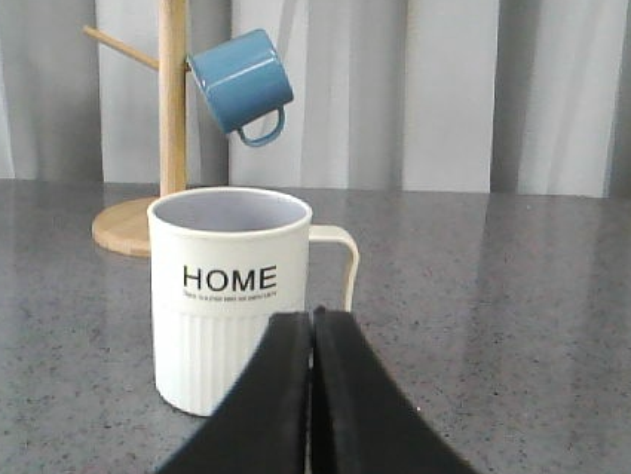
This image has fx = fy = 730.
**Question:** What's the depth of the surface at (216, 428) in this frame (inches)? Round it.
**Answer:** About 3 in.

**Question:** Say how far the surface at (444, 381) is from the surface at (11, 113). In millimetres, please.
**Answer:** About 551 mm.

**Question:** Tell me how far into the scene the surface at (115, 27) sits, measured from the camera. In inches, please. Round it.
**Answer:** About 29 in.

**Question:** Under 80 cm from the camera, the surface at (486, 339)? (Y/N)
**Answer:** Y.

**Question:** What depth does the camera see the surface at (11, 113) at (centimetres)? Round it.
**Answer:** About 75 cm.

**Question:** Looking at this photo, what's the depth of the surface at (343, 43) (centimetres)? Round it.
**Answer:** About 74 cm.

